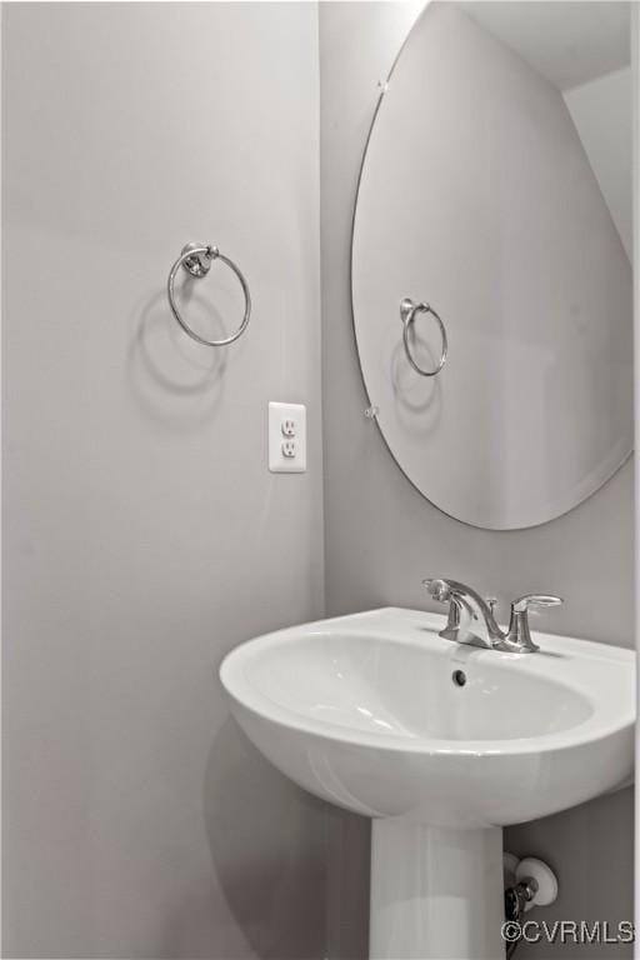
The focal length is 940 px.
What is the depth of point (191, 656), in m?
1.45
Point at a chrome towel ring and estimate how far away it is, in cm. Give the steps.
Position in the image: (200, 269)
Opposite edges: (190, 244), (226, 345)
Apparent size = √((226 − 190)² + (345 − 244)²) = 107 px
Physical size ≈ 16.5 cm
Distance = focal length × physical size / apparent size = 940 × 16.5 / 107 = 145.0 cm
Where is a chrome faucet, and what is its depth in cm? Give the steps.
Position in the image: (483, 618)
Opposite edges: (423, 583), (539, 648)
Apparent size = √((539 − 423)² + (648 − 583)²) = 133 px
Physical size ≈ 18.6 cm
Distance = focal length × physical size / apparent size = 940 × 18.6 / 133 = 131.5 cm
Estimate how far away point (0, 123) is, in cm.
125.9
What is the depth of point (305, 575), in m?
1.63
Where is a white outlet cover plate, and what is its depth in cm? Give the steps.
Position in the image: (281, 438)
Opposite edges: (286, 404), (288, 473)
Apparent size = √((288 − 286)² + (473 − 404)²) = 69 px
Physical size ≈ 11.6 cm
Distance = focal length × physical size / apparent size = 940 × 11.6 / 69 = 158.0 cm
